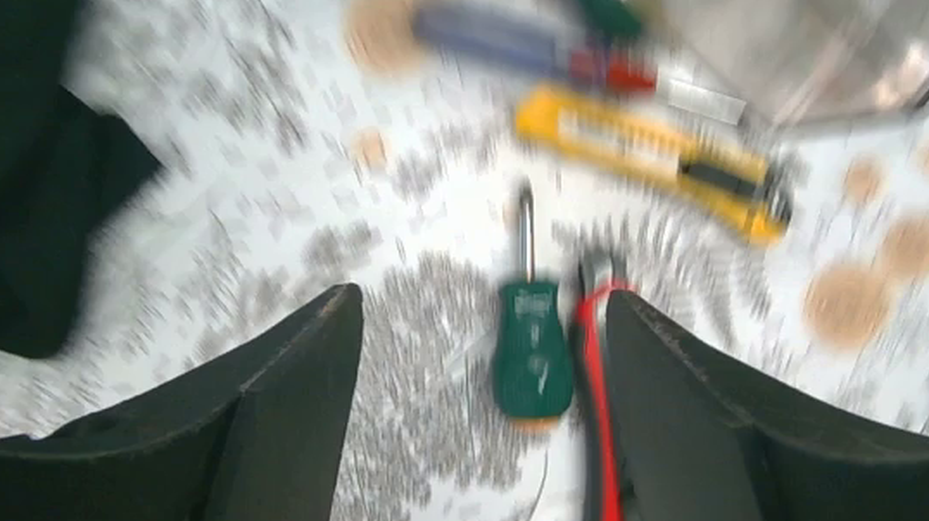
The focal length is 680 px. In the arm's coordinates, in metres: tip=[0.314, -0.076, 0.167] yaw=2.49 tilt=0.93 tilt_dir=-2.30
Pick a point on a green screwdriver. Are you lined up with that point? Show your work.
Green screwdriver: pixel (530, 370)
Where the gripper would land if lowered vertically: (454, 278)
Offset right in the picture ~ 0.029 m
Offset up in the picture ~ -0.035 m
Picture right, in the arm's axes = (cos(yaw), sin(yaw)) = (cos(2.49), sin(2.49)) = (-0.795, 0.606)
Picture up, in the arm's axes = (-sin(yaw), cos(yaw)) = (-0.606, -0.795)
Move = offset right * picture right + offset up * picture up = 0.029 * (-0.795, 0.606) + (-0.035) * (-0.606, -0.795) = (-0.002, 0.045) m
Target = tip + move = (0.314, -0.076) + (-0.002, 0.045) = (0.312, -0.031) m
Length of the move = sqrt((-0.002)**2 + 0.045**2) = 0.045 m
Lined up (within 0.02 m)? 0.045 >= 0.02, so no
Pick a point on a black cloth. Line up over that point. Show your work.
Black cloth: pixel (44, 164)
Where the gripper would land if lowered vertically: (454, 278)
Offset right in the picture ~ -0.157 m
Offset up in the picture ~ 0.045 m
Picture right, in the arm's axes = (cos(yaw), sin(yaw)) = (cos(2.49), sin(2.49)) = (-0.795, 0.606)
Picture up, in the arm's axes = (-sin(yaw), cos(yaw)) = (-0.606, -0.795)
Move = offset right * picture right + offset up * picture up = -0.157 * (-0.795, 0.606) + 0.045 * (-0.606, -0.795) = (0.098, -0.131) m
Target = tip + move = (0.314, -0.076) + (0.098, -0.131) = (0.412, -0.207) m
Length of the move = sqrt(0.098**2 + (-0.131)**2) = 0.164 m
Already lined up (within 0.02 m)? 0.164 >= 0.02, so no
